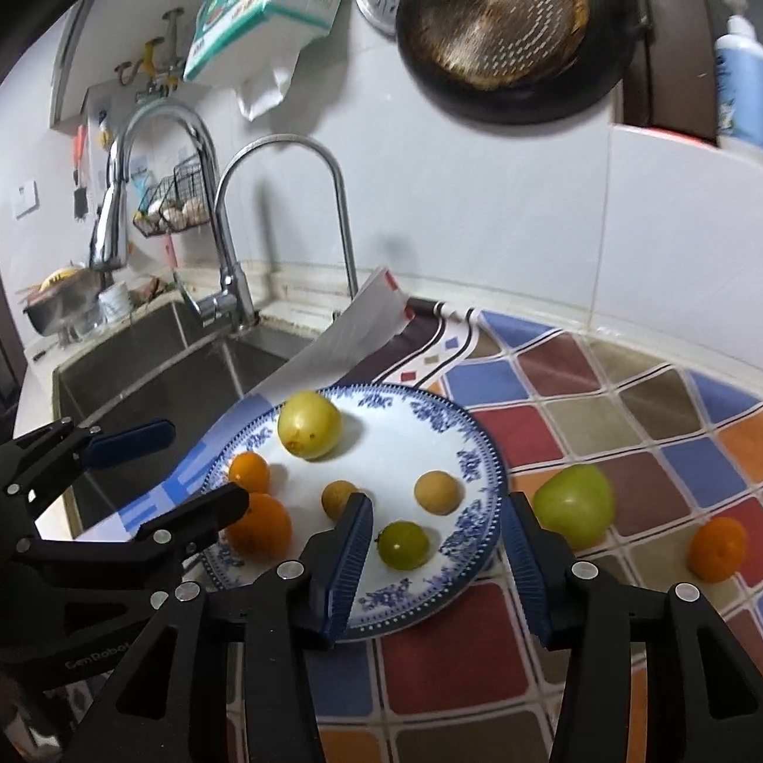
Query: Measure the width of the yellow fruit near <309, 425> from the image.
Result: The physical width of the yellow fruit near <309, 425> comes out to 50 mm.
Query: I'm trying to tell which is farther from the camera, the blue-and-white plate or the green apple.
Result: Of the blue-and-white plate and the green apple, the camera is farther from the blue-and-white plate.
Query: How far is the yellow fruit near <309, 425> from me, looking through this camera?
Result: Seen from the camera, the yellow fruit near <309, 425> lies at a depth of 238 mm.
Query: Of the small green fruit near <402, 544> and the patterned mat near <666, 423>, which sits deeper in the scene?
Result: Between the small green fruit near <402, 544> and the patterned mat, the object deeper in the scene is the patterned mat.
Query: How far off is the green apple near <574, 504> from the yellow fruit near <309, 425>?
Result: The vector from the yellow fruit near <309, 425> to the green apple has a length of 176 mm.
